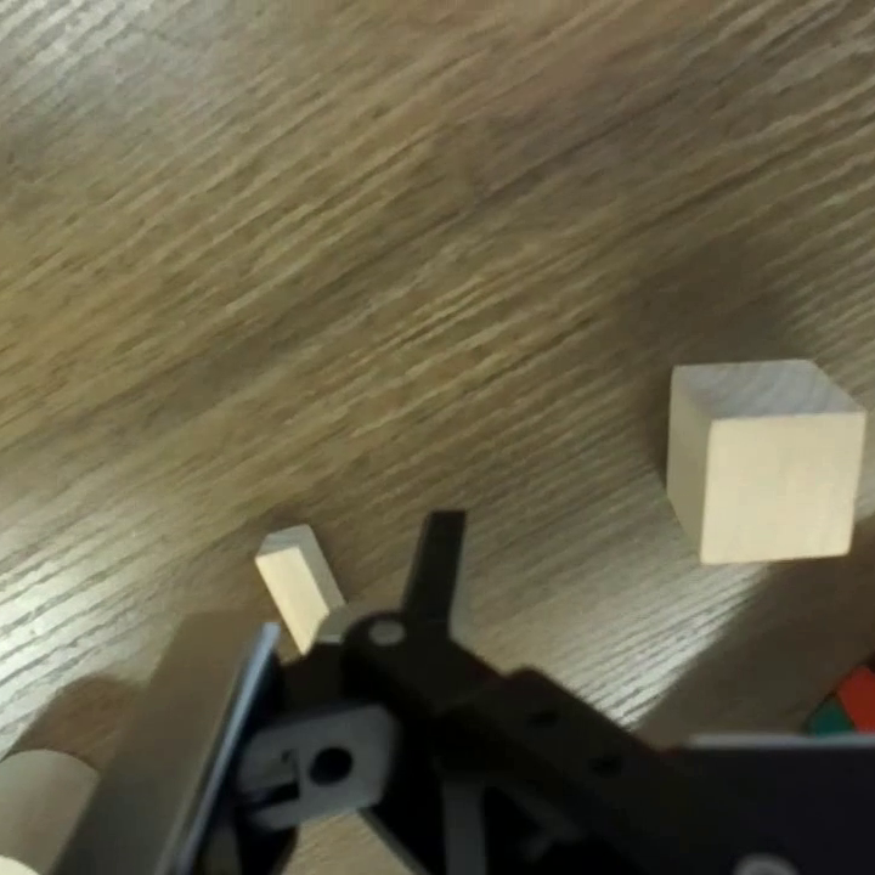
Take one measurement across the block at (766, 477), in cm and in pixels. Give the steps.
Real size ≈ 4.1 cm
Endpoints: (766, 360), (766, 562)
Size in pixels = 562 - 360 = 202 px
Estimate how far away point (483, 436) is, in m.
0.188
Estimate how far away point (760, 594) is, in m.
0.209
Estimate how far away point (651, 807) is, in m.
0.077
